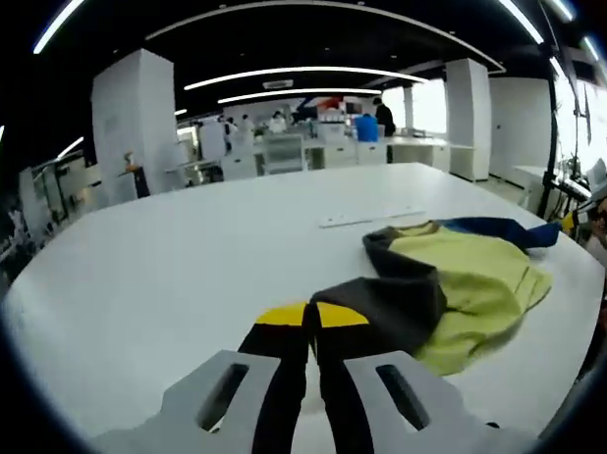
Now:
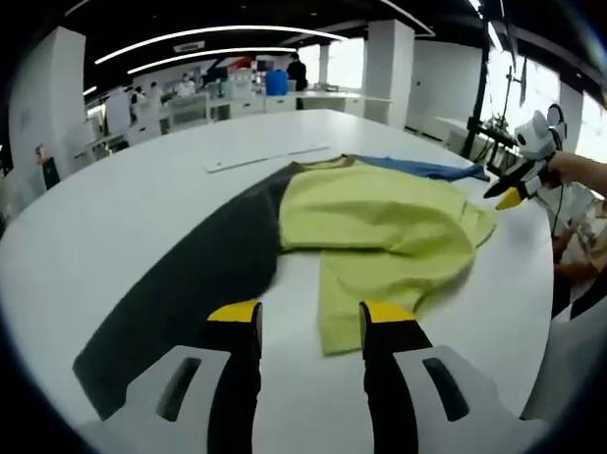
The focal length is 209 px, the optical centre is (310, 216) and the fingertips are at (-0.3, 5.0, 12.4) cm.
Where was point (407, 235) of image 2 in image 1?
[474, 299]
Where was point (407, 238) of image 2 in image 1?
[474, 301]
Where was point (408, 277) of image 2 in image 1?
[469, 330]
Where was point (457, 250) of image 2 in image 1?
[508, 312]
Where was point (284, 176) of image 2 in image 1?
[384, 241]
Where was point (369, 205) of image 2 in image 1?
[450, 273]
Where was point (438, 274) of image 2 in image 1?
[491, 329]
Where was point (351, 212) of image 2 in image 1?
[435, 277]
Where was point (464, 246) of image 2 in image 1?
[514, 309]
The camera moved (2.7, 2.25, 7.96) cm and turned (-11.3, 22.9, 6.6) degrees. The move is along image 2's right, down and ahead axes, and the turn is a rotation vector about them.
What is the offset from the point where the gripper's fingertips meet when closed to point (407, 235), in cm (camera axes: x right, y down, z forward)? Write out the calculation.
In image 1: (474, 299)
Lens distortion: too large to triangulate
Depth ≈ 20.8 cm
Right of the camera ≈ 10.5 cm
Down from the camera ≈ 2.1 cm
Offset = (right, down, depth) - fingertips = (10.5, 2.1, 20.8) - (-0.3, 5.0, 12.4) = (10.8, -2.9, 8.4) cm
Between the fingers? no
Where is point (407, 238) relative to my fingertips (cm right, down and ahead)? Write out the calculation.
In image 1: (474, 301)
Lens distortion: too large to triangulate
Depth ≈ 20.4 cm
Right of the camera ≈ 10.3 cm
Down from the camera ≈ 2.4 cm
Offset = (right, down, depth) - fingertips = (10.3, 2.4, 20.4) - (-0.3, 5.0, 12.4) = (10.6, -2.6, 8.0) cm
Between the fingers? no
